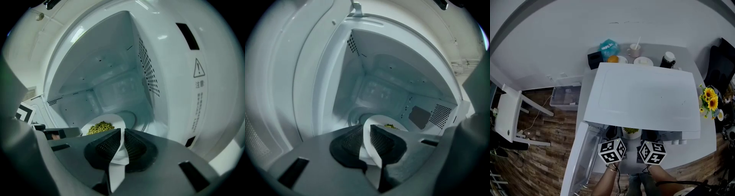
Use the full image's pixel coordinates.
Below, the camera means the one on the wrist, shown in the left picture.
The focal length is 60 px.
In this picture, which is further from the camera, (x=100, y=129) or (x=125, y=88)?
(x=125, y=88)

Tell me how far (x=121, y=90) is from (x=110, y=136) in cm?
25.3

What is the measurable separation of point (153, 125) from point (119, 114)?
16.2 cm

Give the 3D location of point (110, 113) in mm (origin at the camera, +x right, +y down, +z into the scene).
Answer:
(-70, 83, 329)

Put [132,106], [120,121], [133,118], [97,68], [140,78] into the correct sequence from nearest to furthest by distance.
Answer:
[120,121]
[97,68]
[133,118]
[140,78]
[132,106]

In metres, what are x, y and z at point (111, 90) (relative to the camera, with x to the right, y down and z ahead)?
(-0.059, -0.048, 0.322)

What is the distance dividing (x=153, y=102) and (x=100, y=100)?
0.331 metres

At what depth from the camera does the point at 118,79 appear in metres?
0.290

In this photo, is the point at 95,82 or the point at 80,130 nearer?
the point at 80,130

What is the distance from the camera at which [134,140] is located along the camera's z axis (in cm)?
7.4

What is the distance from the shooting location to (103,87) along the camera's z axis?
0.327 m

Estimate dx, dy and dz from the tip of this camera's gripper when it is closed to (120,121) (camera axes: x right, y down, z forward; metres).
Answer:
(0.003, 0.001, 0.027)

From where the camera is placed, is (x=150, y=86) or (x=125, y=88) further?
(x=125, y=88)

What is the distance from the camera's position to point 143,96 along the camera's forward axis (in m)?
0.286

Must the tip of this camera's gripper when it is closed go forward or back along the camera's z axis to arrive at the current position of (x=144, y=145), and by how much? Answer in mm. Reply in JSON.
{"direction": "back", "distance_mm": 53}

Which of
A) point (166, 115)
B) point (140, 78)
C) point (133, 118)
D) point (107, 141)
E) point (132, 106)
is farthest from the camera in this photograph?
point (132, 106)

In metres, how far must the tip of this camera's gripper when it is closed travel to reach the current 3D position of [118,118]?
0.034

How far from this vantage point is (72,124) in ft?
0.605

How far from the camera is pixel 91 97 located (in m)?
0.330

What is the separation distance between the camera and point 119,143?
0.097m

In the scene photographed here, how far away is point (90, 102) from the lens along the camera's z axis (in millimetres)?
321

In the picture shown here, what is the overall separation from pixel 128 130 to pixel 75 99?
27.5 centimetres

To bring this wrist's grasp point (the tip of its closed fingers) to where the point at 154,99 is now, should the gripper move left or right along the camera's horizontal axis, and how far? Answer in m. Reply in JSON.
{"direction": "right", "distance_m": 0.056}

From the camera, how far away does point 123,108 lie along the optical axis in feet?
1.019

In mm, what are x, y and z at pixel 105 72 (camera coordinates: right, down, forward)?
(-68, -108, 215)

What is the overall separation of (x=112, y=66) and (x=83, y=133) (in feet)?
0.777
